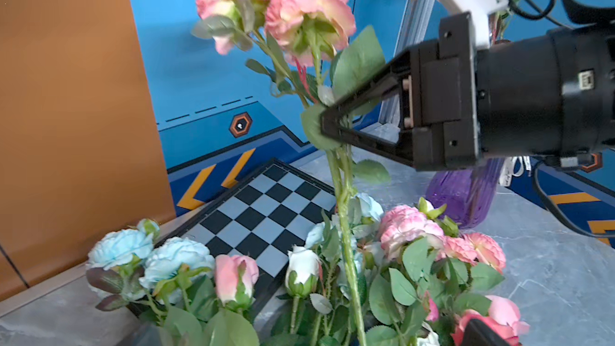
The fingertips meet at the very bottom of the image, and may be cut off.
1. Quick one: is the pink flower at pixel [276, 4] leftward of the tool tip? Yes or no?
Yes.
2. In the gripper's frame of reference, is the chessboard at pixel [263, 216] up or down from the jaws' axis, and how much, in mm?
down: 200
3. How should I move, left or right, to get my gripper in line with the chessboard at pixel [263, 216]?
left
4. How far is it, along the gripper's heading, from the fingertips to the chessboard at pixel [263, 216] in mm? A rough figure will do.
330
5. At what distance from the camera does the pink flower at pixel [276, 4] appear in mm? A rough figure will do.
234
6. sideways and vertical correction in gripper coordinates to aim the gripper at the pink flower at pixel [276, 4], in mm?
left: 27; up: 81
